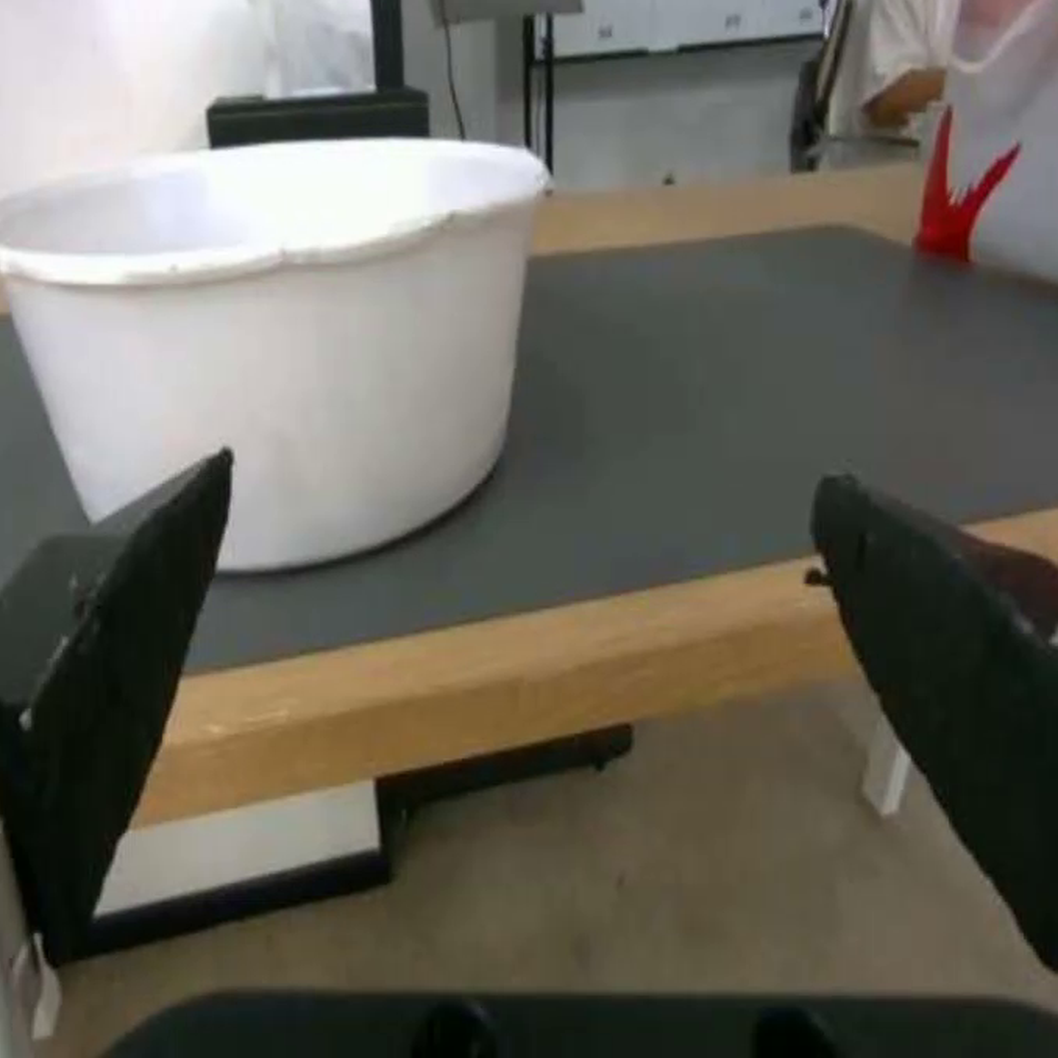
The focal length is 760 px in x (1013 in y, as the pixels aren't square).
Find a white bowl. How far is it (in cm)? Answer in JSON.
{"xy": [303, 306], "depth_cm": 23.7}
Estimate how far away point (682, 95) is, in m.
3.155
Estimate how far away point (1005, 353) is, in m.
0.431
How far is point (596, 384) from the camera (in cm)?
42.1
